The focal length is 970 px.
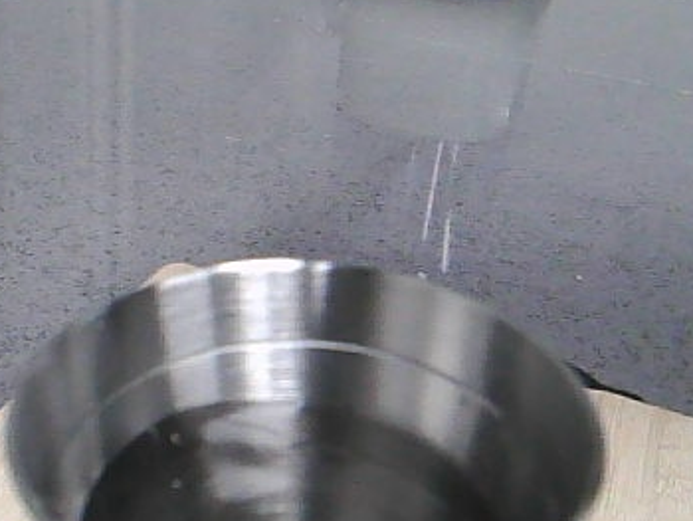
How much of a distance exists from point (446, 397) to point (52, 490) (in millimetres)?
43

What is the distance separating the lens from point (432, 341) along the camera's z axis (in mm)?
112

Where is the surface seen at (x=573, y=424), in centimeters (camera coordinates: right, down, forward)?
(2.1, 1.5, 9.2)

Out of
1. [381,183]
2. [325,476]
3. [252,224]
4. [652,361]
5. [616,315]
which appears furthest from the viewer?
[381,183]

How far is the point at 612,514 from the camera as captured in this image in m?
0.307

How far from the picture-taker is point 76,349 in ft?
0.326

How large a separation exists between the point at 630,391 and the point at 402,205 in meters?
0.171

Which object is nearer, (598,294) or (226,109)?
(598,294)

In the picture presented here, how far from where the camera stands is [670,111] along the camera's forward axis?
2.360 ft

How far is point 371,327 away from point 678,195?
510mm

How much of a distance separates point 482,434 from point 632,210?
47.7 centimetres

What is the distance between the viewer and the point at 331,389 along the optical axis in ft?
0.364

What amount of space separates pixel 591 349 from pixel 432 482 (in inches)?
13.05

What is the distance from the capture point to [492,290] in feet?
1.498

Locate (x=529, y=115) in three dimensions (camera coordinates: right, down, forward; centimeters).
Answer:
(12.5, -9.9, 67.7)

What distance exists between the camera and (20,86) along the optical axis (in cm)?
60.6

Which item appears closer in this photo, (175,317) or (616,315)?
(175,317)

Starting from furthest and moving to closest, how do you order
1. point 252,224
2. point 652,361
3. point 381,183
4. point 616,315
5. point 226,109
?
point 226,109 → point 381,183 → point 252,224 → point 616,315 → point 652,361

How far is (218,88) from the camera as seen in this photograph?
64.7cm

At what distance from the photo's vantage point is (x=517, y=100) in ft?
2.309

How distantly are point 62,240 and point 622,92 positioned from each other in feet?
1.540

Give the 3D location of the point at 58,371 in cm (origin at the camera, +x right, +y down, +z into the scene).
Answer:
(-2.9, 1.1, 9.6)

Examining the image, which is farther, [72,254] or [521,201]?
[521,201]
